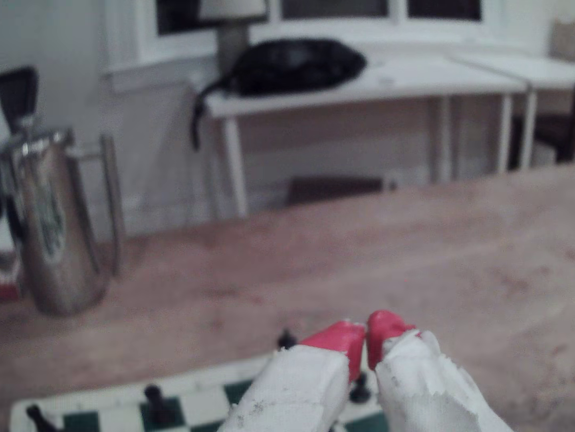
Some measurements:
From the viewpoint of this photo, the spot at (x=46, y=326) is 437 millimetres away.
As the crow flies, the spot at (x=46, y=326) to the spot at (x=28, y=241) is 97 millimetres.
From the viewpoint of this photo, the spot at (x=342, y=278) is 489 millimetres away.
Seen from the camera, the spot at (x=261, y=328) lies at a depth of 431 millimetres.
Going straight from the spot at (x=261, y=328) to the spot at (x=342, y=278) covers 104 millimetres.
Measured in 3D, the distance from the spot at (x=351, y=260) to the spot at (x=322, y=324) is 105 millimetres.
